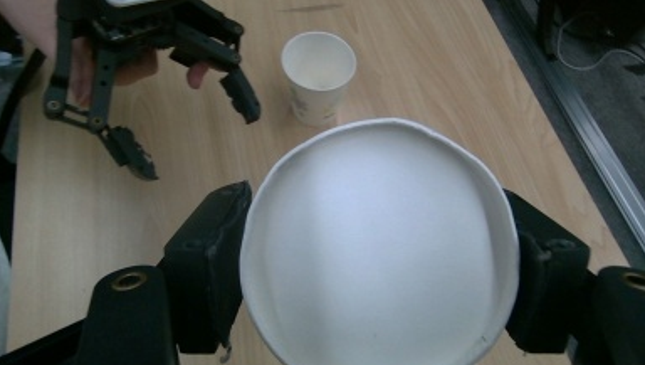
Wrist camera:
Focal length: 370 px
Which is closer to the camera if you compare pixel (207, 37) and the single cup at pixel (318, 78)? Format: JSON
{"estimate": "pixel (207, 37)"}
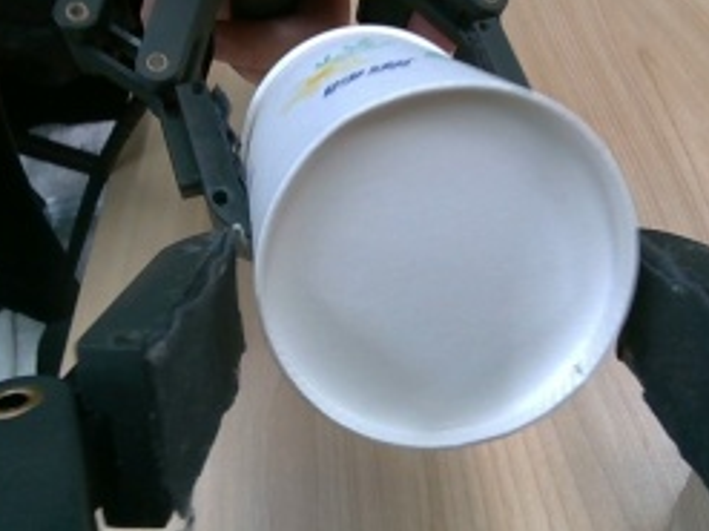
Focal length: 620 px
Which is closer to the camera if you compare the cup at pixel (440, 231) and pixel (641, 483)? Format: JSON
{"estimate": "cup at pixel (440, 231)"}
